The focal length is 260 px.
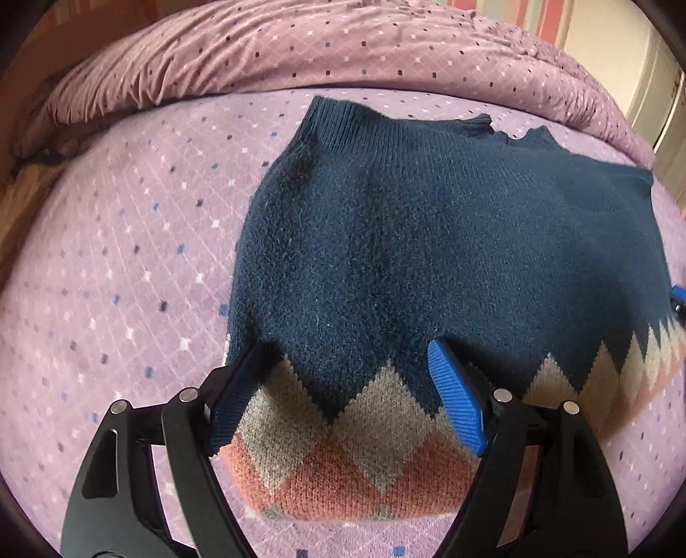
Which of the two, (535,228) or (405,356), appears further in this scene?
(535,228)

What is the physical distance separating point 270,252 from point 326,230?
28mm

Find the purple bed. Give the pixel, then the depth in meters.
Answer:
(128, 257), 0.175 meters

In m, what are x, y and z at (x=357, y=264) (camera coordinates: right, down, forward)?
(0.007, -0.005, 0.116)

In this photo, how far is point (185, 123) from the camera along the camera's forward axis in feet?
0.91

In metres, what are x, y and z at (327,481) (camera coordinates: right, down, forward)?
(-0.006, 0.076, 0.077)

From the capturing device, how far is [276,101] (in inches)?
11.85

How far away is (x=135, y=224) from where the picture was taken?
193 millimetres

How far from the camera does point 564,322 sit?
0.336 ft

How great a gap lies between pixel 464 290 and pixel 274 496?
0.12 meters

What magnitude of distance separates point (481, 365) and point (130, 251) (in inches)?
10.56

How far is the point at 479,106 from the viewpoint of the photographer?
1.032 ft

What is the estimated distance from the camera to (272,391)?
0.09 m

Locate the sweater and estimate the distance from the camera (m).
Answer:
[428, 240], 0.130 m

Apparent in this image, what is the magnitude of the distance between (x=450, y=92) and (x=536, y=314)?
38.4 cm

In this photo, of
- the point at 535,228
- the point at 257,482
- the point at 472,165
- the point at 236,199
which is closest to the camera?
the point at 257,482

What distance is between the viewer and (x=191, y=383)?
130 millimetres

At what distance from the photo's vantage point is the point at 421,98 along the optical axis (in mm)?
312

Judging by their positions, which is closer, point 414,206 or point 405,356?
point 405,356
